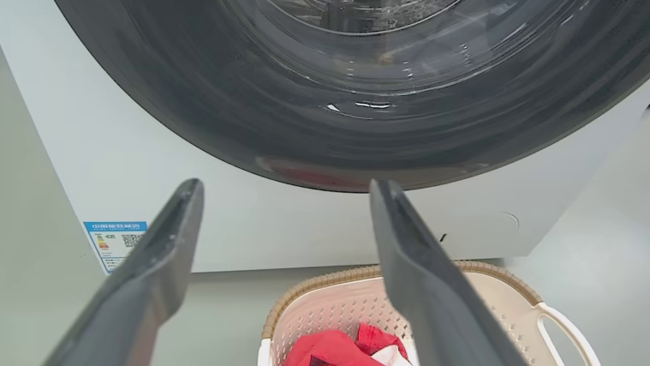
Prompt: Which lies at the greater depth: the blue label at <115, 240> or the spot at <325, 189>?
Response: blue label at <115, 240>

Prompt: nearer the camera? the washer at <148, 177> or the spot at <357, 244>
Response: washer at <148, 177>

Prompt: Estimate depth: the spot at <271, 48>. Give it in centimetres. Leave out the unit.
Response: 34.1

Prompt: Is it the case that the spot at <193, 10> is closer to the camera than the spot at <223, 343>?
Response: Yes

